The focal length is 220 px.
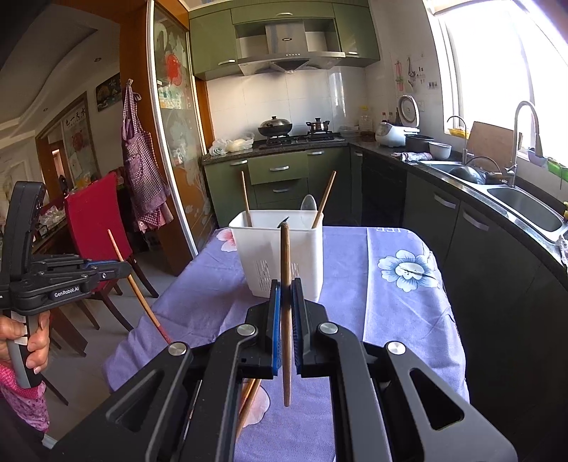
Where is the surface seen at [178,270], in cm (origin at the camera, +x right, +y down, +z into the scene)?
(-83.2, 28.7, 160.9)

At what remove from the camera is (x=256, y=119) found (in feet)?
6.690

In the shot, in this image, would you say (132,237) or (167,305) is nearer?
(167,305)

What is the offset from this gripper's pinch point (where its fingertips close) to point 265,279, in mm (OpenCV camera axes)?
(-30, 42, 248)

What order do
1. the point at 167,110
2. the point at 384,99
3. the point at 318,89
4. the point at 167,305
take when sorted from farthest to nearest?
the point at 318,89 > the point at 384,99 > the point at 167,110 > the point at 167,305

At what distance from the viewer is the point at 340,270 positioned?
0.448 metres

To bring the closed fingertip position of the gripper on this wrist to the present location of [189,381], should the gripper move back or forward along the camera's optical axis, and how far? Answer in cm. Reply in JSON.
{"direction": "back", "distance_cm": 7.1}

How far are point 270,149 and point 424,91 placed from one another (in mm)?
1370

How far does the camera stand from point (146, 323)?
1.188ft

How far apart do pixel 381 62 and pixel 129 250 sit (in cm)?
268.6

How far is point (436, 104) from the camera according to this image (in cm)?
107.6

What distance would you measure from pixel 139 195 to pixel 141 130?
0.420 meters

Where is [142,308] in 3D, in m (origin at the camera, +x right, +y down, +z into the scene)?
(-1.056, 0.560, 1.343)

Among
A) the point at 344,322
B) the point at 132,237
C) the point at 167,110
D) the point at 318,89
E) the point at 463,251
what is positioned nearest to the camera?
the point at 344,322

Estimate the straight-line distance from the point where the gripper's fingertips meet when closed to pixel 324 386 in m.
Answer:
0.209

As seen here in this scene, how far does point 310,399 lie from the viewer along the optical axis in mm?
226

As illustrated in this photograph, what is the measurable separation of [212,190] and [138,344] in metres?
1.680

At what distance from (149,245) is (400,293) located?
2397 mm

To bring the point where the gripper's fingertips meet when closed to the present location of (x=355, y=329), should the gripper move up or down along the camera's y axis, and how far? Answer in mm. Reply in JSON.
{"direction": "down", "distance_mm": 116}

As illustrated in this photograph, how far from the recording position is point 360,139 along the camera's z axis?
181.3cm

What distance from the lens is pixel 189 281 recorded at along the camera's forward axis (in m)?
0.474

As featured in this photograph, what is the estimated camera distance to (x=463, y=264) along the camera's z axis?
59.5 cm

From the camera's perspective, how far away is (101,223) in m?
0.933

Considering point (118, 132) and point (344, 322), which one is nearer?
point (344, 322)

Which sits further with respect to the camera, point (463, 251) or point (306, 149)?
point (306, 149)

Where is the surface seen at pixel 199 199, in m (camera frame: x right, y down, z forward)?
(-0.666, -0.279, 1.662)

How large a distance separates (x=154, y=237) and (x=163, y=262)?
395mm
